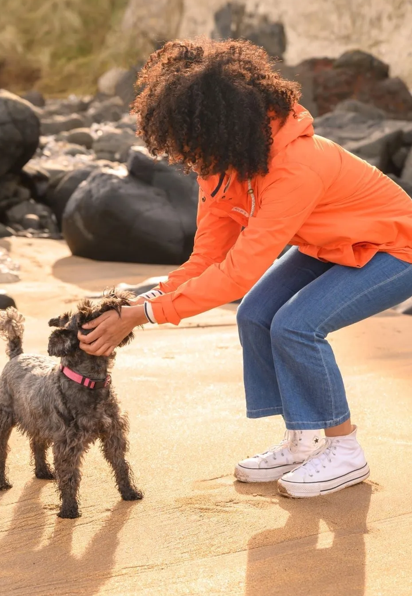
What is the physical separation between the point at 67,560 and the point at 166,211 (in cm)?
804

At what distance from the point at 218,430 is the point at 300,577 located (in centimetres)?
180

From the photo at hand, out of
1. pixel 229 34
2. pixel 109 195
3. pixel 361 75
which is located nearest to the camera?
pixel 109 195

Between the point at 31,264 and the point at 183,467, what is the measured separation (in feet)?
23.4

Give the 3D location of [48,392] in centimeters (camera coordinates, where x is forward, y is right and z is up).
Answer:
(382, -73, -44)

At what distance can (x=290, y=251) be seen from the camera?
172 inches

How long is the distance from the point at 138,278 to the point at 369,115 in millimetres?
12291

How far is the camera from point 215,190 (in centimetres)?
392

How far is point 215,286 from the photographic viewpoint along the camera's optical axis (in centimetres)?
363

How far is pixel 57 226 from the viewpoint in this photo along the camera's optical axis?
13727 millimetres

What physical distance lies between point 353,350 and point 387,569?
11.7 ft

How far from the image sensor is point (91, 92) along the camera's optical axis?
35373 mm

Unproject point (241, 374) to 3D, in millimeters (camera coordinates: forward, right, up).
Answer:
(5961, 254, -554)

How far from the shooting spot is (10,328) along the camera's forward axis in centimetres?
421

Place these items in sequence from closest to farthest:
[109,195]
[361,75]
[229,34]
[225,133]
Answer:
[225,133], [109,195], [361,75], [229,34]

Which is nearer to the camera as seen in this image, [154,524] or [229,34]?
[154,524]

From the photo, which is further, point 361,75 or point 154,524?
point 361,75

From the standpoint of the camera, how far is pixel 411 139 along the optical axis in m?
17.7

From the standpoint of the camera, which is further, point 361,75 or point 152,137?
point 361,75

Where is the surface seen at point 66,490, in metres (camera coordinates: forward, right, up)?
(3.70, -0.62, -0.86)

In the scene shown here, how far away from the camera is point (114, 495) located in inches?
157

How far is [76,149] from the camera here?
2102cm

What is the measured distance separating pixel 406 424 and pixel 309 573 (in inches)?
78.4
